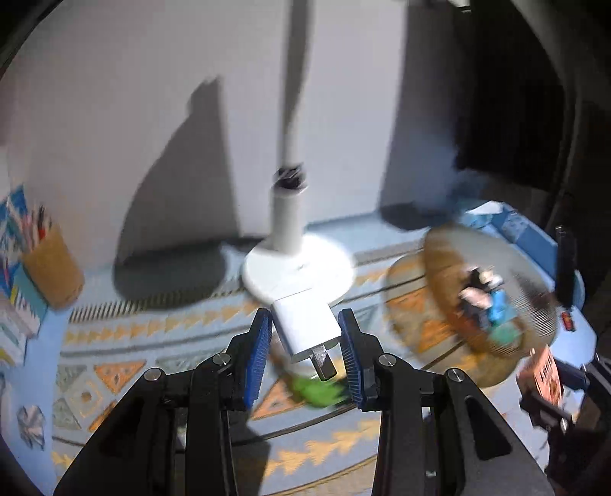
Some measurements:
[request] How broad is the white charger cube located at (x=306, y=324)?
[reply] roughly 2.7 centimetres
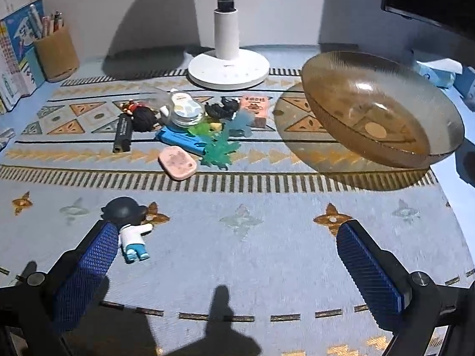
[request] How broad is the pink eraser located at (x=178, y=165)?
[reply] roughly 3.6 centimetres
